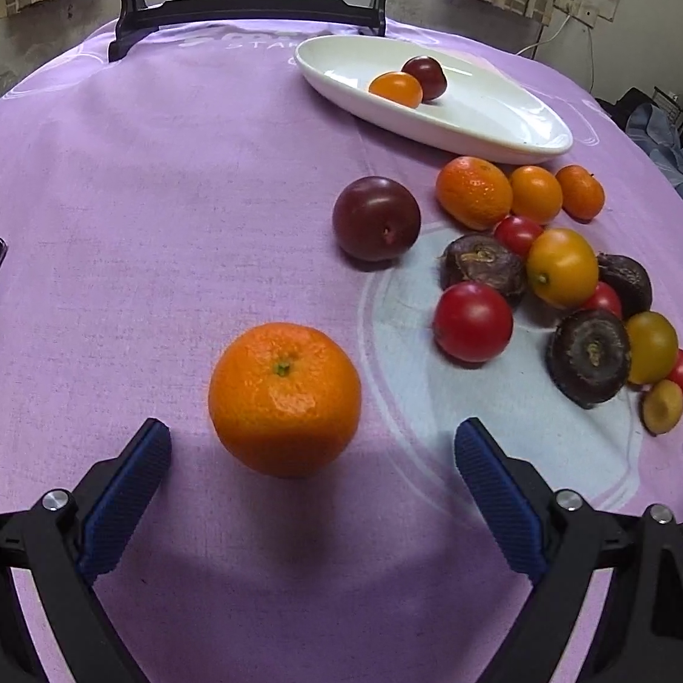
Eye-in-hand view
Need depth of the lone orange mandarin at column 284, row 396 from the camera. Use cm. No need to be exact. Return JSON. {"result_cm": 9}
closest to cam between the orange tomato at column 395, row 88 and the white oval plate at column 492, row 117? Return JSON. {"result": "orange tomato"}
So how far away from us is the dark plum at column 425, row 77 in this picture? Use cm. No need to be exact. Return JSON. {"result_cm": 26}
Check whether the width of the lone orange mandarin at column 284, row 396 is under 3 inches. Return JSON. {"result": true}
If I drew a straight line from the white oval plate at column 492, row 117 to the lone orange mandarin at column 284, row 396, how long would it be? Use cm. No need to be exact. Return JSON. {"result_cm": 34}
